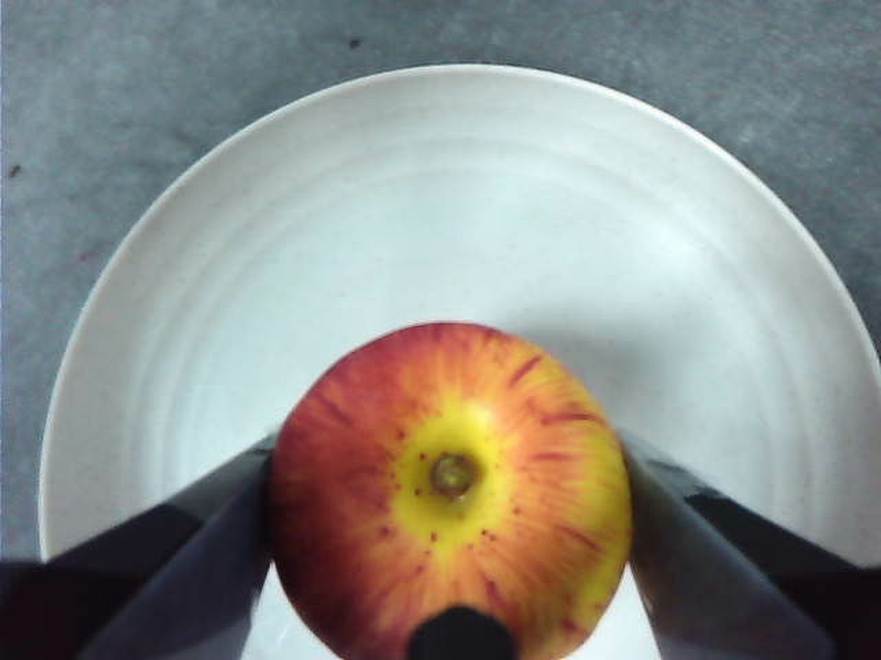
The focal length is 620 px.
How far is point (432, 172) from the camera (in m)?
0.18
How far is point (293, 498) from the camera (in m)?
0.10
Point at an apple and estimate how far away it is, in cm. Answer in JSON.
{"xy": [448, 473], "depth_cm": 10.1}
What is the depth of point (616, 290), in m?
0.17
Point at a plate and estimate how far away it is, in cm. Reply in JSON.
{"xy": [533, 205], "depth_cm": 17.6}
